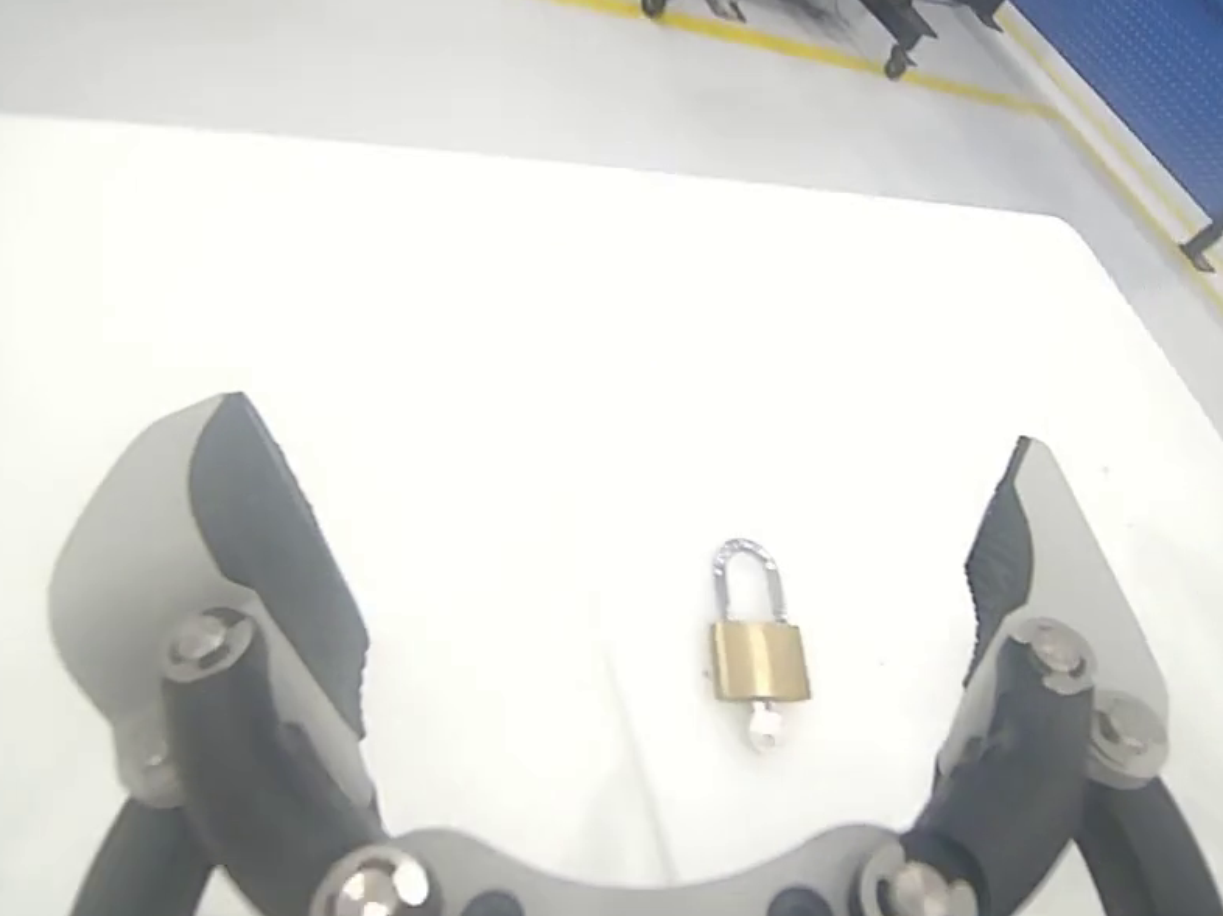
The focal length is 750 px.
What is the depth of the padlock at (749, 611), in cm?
34.3
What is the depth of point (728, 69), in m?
2.136
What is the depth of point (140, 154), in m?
0.342
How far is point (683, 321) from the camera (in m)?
0.438
